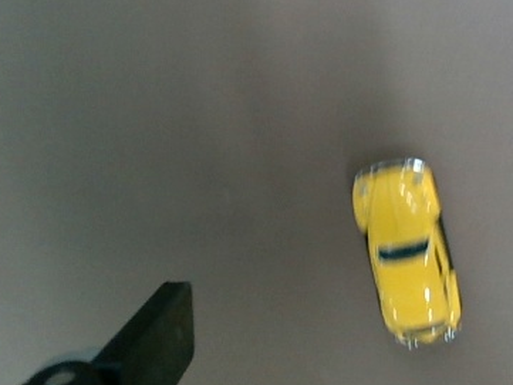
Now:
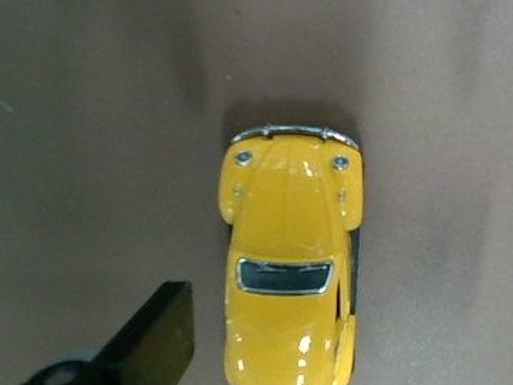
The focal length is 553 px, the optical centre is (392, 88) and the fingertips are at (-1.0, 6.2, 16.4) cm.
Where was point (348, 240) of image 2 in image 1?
[436, 226]
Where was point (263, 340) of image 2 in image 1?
[402, 294]
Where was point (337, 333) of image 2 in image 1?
[442, 281]
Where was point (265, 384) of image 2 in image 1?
[411, 320]
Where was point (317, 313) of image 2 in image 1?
[427, 270]
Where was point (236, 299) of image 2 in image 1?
[380, 273]
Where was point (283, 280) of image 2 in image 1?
[403, 257]
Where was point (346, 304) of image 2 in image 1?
[445, 263]
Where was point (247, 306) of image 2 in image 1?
[388, 276]
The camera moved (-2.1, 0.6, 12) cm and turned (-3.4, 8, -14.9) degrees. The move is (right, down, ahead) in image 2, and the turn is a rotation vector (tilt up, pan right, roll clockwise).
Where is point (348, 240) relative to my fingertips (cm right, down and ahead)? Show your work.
In image 1: (436, 226)
Lens distortion: small
With the camera's turn undone = (436, 226) rotated by (3.4, -8, 14.9) degrees = (327, 189)
Shift in y = 189 - 240 = -51 px
Pixels from centre = 189 - 88 = 101 px
Depth = (focal length × move down - pixels from centre × move ahead) / shift = (553 × 0.6 - 101 × 12) / (-51) = (331.8 - 1212) / (-51) = -880.2 / (-51) = 17.3 cm
Right of the camera = (x - centre x) × depth / focal length = (348 - 392) × 17.3 / 553 = -1.4 cm
Down from the camera = (y - centre y) × depth / focal length = (240 - 88) × 17.3 / 553 = 4.8 cm
Offset = (right, down, depth) - fingertips = (-1.4, 4.8, 17.3) - (-1.0, 6.2, 16.4) = (-0.4, -1.4, 0.9) cm
Is that point where the fingertips would close? maybe
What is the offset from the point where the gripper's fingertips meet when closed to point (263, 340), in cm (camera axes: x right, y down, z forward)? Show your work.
In image 1: (402, 294)
Lens distortion: small
With the camera's turn undone = (402, 294) rotated by (3.4, -8, 14.9) degrees = (277, 246)
Shift in y = 246 - 340 = -94 px
Pixels from centre = 246 - 88 = 158 px
Depth = (focal length × move down - pixels from centre × move ahead) / shift = (553 × 0.6 - 158 × 12) / (-94) = (331.8 - 1896) / (-94) = -1564.2 / (-94) = 16.6 cm
Right of the camera = (x - centre x) × depth / focal length = (263 - 392) × 16.6 / 553 = -3.9 cm
Down from the camera = (y - centre y) × depth / focal length = (340 - 88) × 16.6 / 553 = 7.6 cm
Offset = (right, down, depth) - fingertips = (-3.9, 7.6, 16.6) - (-1.0, 6.2, 16.4) = (-2.9, 1.4, 0.2) cm
Is that point where the fingertips would close? maybe
